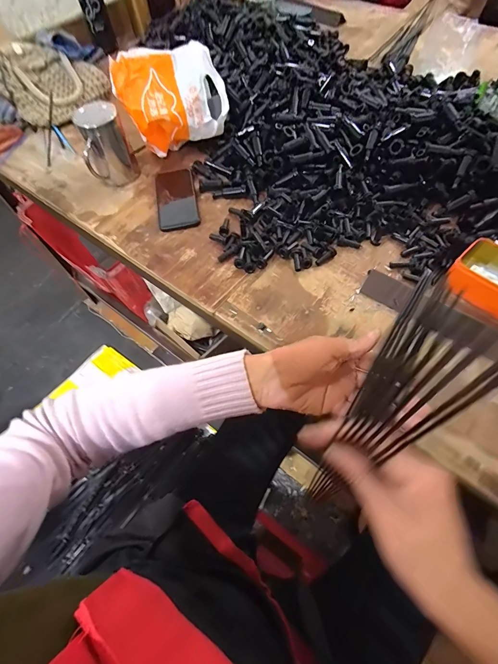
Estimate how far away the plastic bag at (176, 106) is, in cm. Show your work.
Edges: (121, 51), (164, 157)
Physical size ≈ 22.5 cm
Size in pixels = √((164 - 121)² + (157 - 51)²) = 114 px
Focal length ≈ 320 px
Depth = focal length · physical size / size in pixels = 320 · 22.5 / 114 = 63.2 cm
